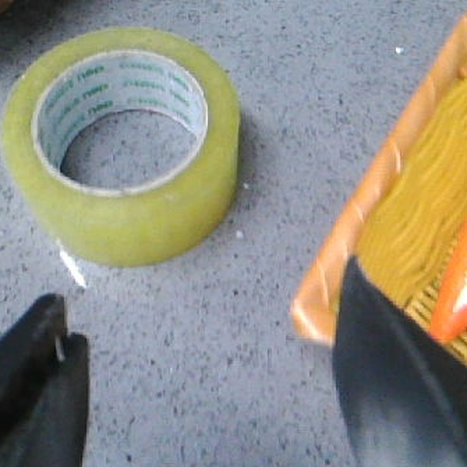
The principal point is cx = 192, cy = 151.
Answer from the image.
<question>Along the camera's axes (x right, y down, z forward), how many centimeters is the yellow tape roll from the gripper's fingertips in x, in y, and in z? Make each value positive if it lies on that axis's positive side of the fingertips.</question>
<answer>[-4.8, -7.1, 23.0]</answer>
